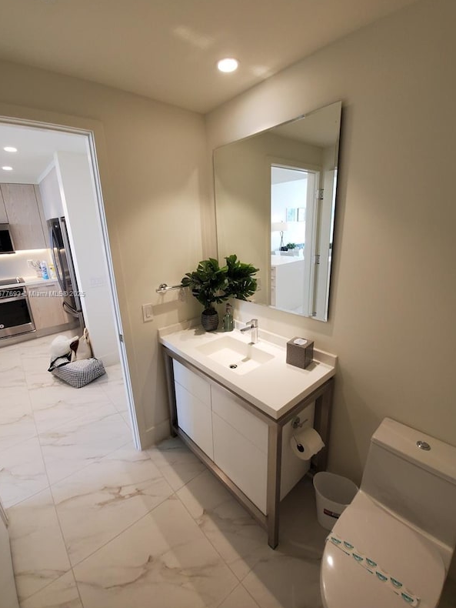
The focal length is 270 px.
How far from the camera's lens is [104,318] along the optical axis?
3285 mm

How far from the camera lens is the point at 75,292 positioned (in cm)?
344

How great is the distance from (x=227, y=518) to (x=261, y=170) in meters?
2.13

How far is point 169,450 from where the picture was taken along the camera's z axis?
212 centimetres

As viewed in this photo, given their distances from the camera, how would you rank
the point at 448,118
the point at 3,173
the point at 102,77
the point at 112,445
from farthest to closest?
the point at 3,173
the point at 112,445
the point at 102,77
the point at 448,118

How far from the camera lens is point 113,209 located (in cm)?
163

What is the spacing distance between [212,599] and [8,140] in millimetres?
3585

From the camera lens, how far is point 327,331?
1506mm

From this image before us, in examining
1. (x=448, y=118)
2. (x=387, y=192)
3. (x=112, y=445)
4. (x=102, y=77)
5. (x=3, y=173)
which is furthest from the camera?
(x=3, y=173)

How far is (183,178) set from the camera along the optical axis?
6.24ft

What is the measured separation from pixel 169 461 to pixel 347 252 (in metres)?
1.88

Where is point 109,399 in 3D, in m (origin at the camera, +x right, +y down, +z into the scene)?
(-1.20, 0.96, 2.76)

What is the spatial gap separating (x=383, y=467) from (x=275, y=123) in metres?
1.84

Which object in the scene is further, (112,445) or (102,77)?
(112,445)

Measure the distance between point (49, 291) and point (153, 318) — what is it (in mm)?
3433

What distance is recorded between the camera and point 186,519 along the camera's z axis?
1.62 m

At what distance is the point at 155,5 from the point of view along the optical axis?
928 millimetres

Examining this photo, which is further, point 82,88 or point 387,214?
point 82,88

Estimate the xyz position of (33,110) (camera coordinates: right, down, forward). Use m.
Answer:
(-0.97, -0.97, 1.31)

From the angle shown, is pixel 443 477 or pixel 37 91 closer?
pixel 443 477

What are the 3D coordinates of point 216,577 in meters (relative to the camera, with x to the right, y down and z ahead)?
(-0.05, 1.32, 1.35)

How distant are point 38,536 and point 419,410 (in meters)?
2.15

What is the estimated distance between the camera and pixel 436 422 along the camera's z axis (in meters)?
1.19
